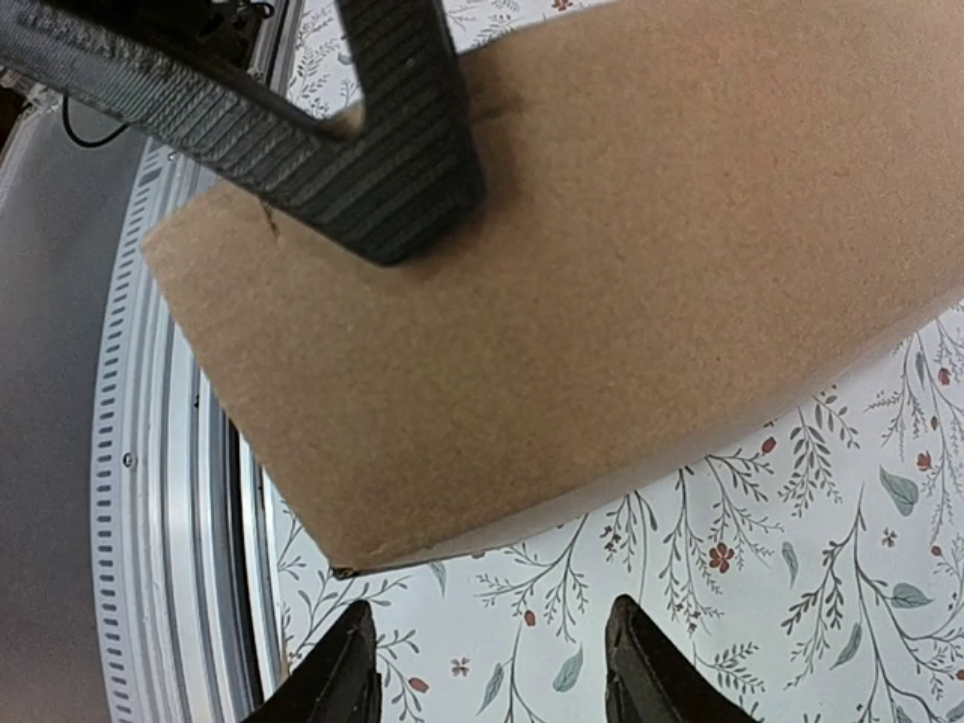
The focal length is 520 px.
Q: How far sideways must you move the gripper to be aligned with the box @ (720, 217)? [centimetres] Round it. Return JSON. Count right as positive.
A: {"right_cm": 3}
